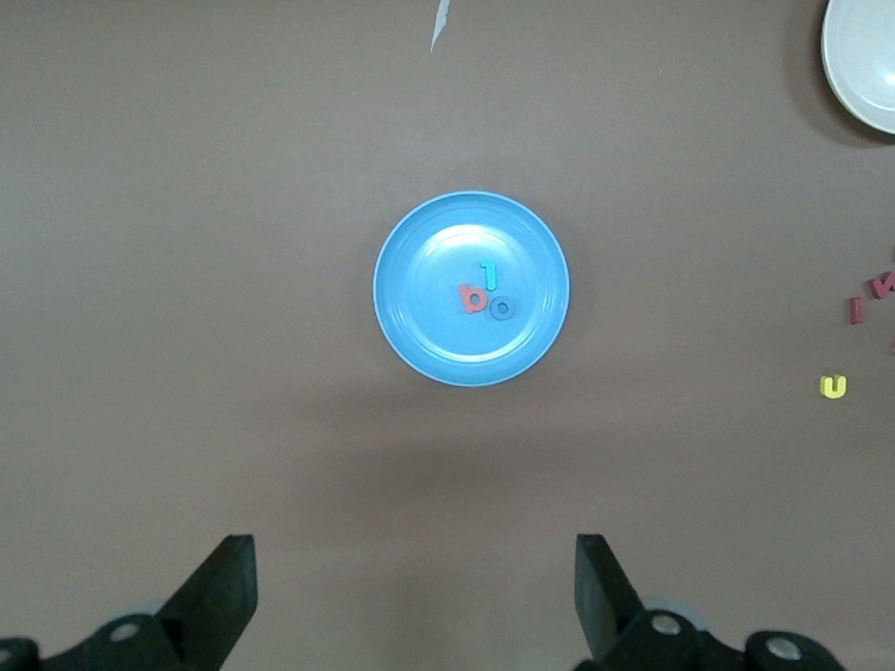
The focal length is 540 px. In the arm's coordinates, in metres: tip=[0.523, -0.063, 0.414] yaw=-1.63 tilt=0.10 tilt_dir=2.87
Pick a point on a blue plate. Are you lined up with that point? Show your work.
Blue plate: at (470, 280)
Spot straight below the gripper: (449, 329)
Gap right in the picture ≈ 0.023 m
Gap up in the picture ≈ 0.050 m
Picture right, in the arm's axes = (cos(yaw), sin(yaw)) = (cos(-1.63), sin(-1.63)) = (-0.059, -0.998)
Picture up, in the arm's axes = (-sin(yaw), cos(yaw)) = (0.998, -0.059)
Move = gap right × picture right + gap up × picture up = 0.023 × (-0.059, -0.998) + 0.050 × (0.998, -0.059) = (0.049, -0.026) m
New position = tip + move = (0.523, -0.063) + (0.049, -0.026) = (0.572, -0.089) m
Distance to move = √(0.049² + (-0.026)²) = 0.055 m
Lined up (within 0.02 m)? 0.055 ≥ 0.02, so no
